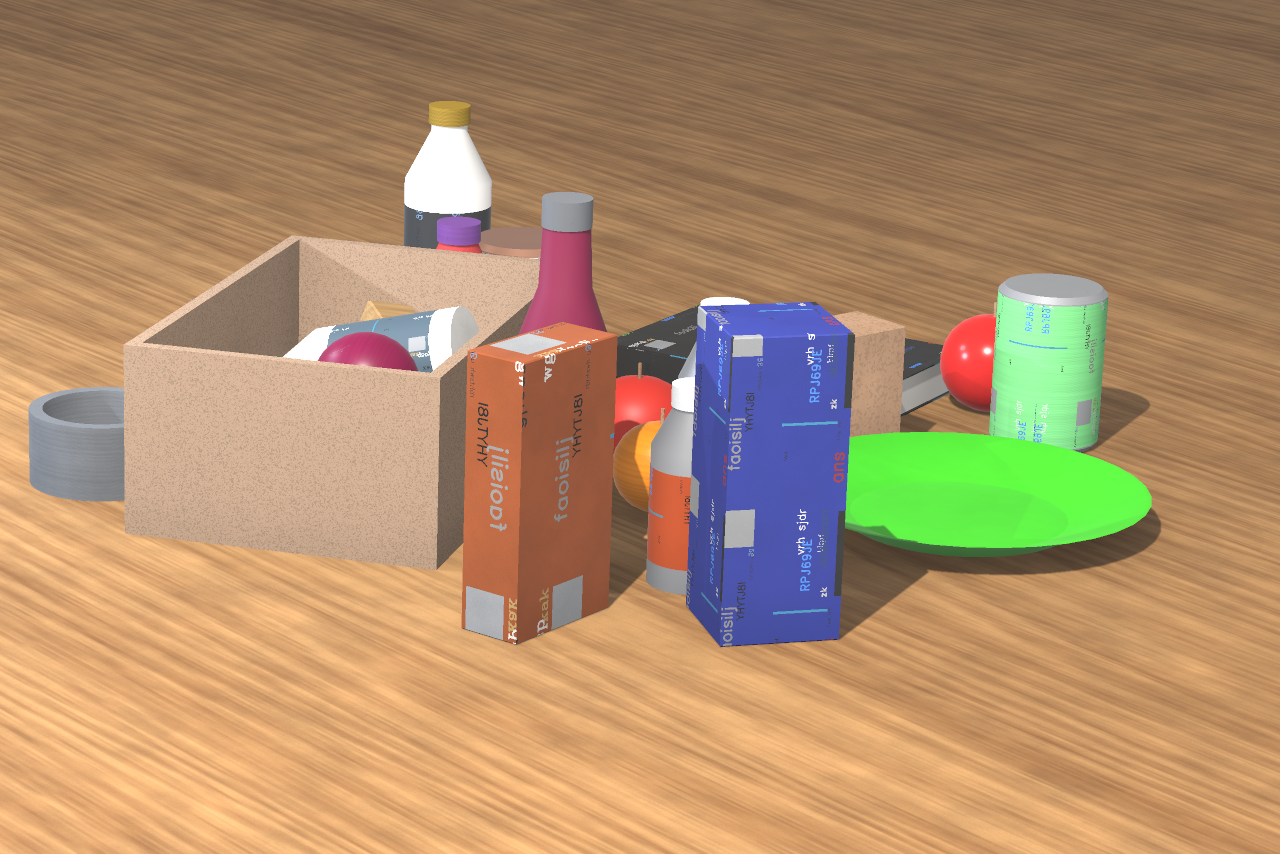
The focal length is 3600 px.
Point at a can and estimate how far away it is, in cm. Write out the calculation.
Location: (1049, 360)
Edge pixels: (1042, 442), (1054, 274)
Apparent size = sqrt((1054 - 1042)^2 + (442 - 274)^2) = 168 px
Physical size ≈ 11.6 cm
Distance from the camera = focal length * physical size / apparent size = 3600 * 11.6 / 168 = 248.6 cm
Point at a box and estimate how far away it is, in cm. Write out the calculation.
Location: (769, 472)
Edge pixels: (763, 643), (777, 303)
Apparent size = sqrt((777 - 763)^2 + (643 - 303)^2) = 340 px
Physical size ≈ 19.4 cm
Distance from the camera = focal length * physical size / apparent size = 3600 * 19.4 / 340 = 205.4 cm
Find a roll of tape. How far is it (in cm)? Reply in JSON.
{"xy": [78, 444], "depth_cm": 225.3}
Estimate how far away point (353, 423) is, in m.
2.147
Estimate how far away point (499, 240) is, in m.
2.498
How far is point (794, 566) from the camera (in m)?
2.045
